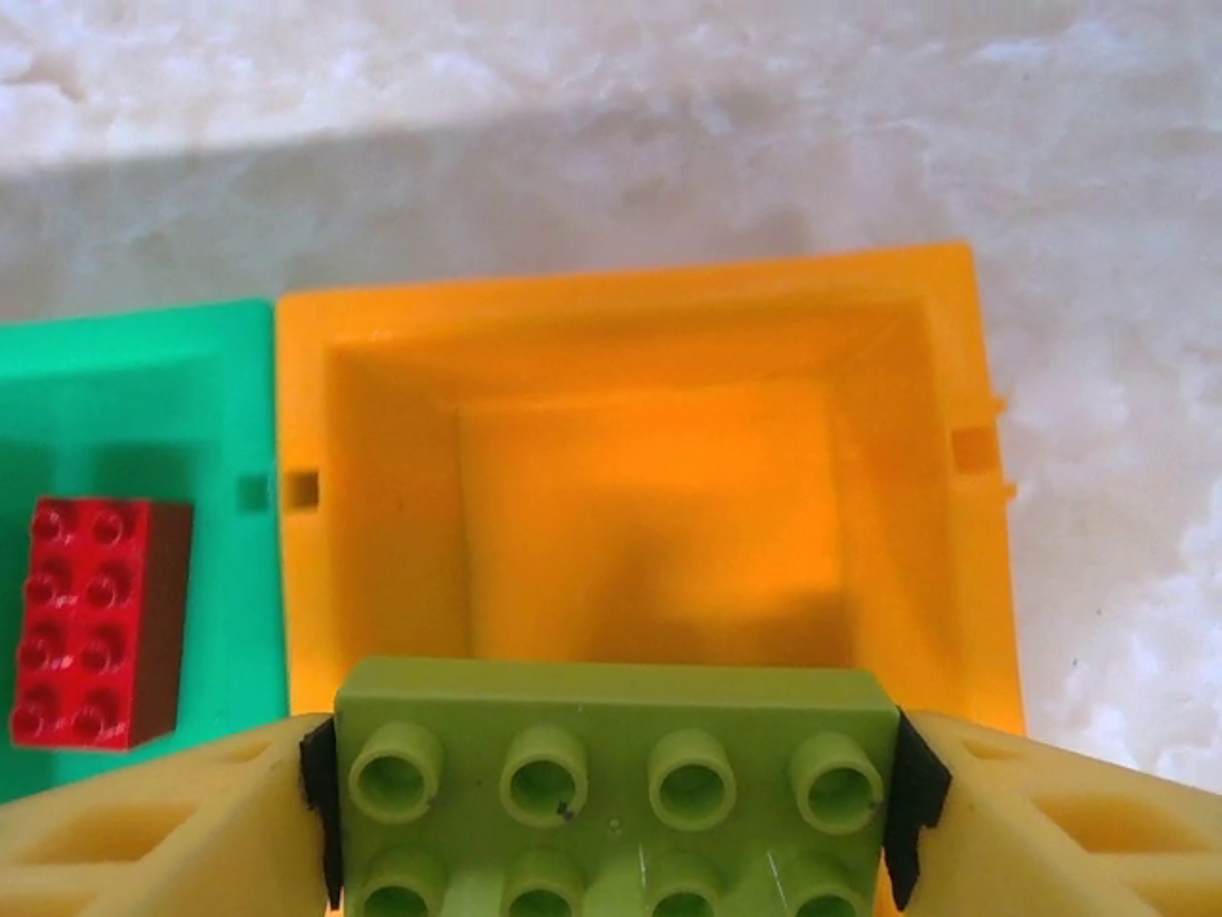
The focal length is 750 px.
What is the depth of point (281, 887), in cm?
7.7
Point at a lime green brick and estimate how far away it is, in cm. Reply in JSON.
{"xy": [510, 788], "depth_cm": 7.8}
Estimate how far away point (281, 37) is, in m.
0.221
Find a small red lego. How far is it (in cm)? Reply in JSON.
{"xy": [100, 650], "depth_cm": 18.7}
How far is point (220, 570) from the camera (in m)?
0.208
